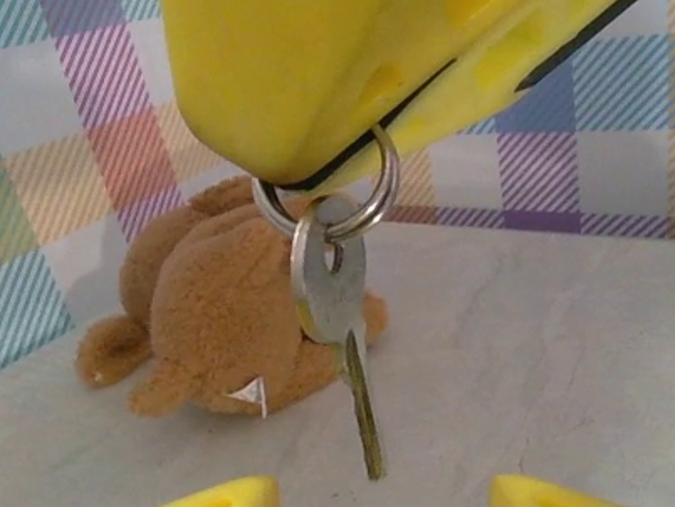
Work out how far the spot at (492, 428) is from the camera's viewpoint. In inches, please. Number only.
15.1
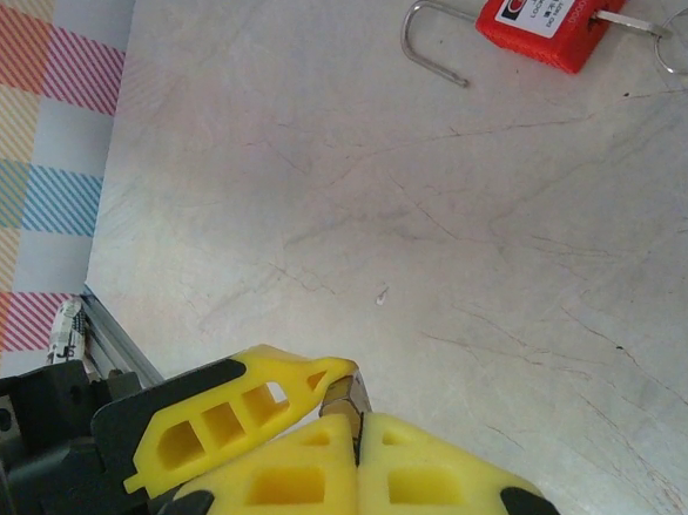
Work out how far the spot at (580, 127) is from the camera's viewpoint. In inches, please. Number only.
7.2
